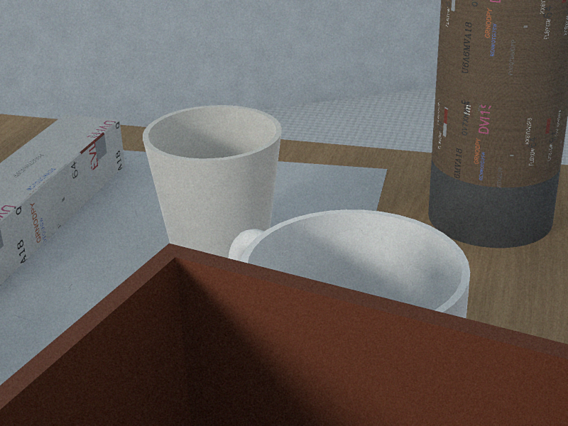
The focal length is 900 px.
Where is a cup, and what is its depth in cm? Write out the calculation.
Position in the image: (214, 186)
Endpoints: (151, 172), (274, 186)
Apparent span = sqrt((274 - 151)^2 + (186 - 172)^2) = 124 px
Physical span: about 6.5 cm
Distance from the camera = focal length * physical span / apparent span = 900 * 6.5 / 124 = 47.2 cm
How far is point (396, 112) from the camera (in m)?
3.022
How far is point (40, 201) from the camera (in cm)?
53.2
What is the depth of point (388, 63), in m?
3.125
